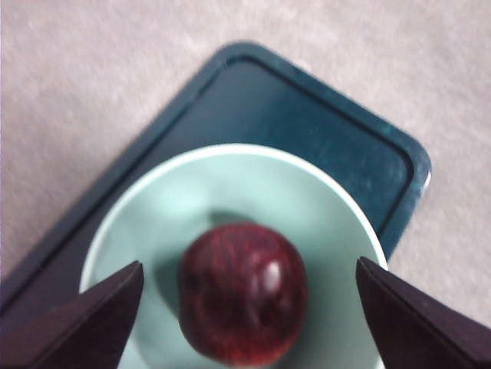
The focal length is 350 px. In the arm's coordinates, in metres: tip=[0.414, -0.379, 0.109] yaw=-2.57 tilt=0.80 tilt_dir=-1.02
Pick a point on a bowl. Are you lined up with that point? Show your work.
Bowl: at (210, 186)
Spot straight below the gripper: (253, 278)
Gap right in the picture ≈ -0.021 m
Gap up in the picture ≈ 0.050 m
Picture right, in the arm's axes = (cos(yaw), sin(yaw)) = (cos(-2.57), sin(-2.57)) = (-0.841, -0.541)
Picture up, in the arm's axes = (-sin(yaw), cos(yaw)) = (0.541, -0.841)
Move = gap right × picture right + gap up × picture up = -0.021 × (-0.841, -0.541) + 0.050 × (0.541, -0.841) = (0.045, -0.031) m
New position = tip + move = (0.414, -0.379) + (0.045, -0.031) = (0.459, -0.410) m
Distance to move = √(0.045² + (-0.031)²) = 0.055 m
Lined up (within 0.02 m)? 0.055 ≥ 0.02, so no
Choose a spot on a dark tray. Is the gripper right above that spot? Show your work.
Dark tray: at (248, 96)
Spot straight below the gripper: (253, 278)
Gap right in the picture ≈ -0.002 m
Gap up in the picture ≈ 0.128 m
Picture right, in the arm's axes = (cos(yaw), sin(yaw)) = (cos(-2.57), sin(-2.57)) = (-0.841, -0.541)
Picture up, in the arm's axes = (-sin(yaw), cos(yaw)) = (0.541, -0.841)
Move = gap right × picture right + gap up × picture up = -0.002 × (-0.841, -0.541) + 0.128 × (0.541, -0.841) = (0.071, -0.107) m
New position = tip + move = (0.414, -0.379) + (0.071, -0.107) = (0.485, -0.486) m
Distance to move = √(0.071² + (-0.107)²) = 0.128 m
Lined up (within 0.02 m)? 0.128 ≥ 0.02, so no
